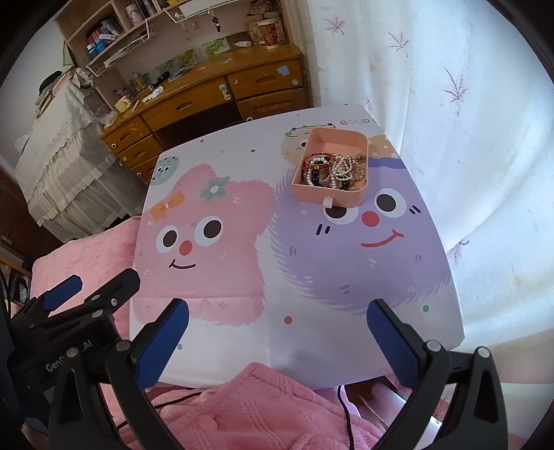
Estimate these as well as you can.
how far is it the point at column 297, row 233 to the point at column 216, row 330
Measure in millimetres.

~224 millimetres

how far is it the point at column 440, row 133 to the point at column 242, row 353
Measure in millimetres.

~475 millimetres

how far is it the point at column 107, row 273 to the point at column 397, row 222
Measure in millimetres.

~916 millimetres

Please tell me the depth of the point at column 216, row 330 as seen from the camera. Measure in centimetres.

~33.3 centimetres

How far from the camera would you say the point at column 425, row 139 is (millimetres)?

~271 millimetres

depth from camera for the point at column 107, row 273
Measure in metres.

~0.603 metres

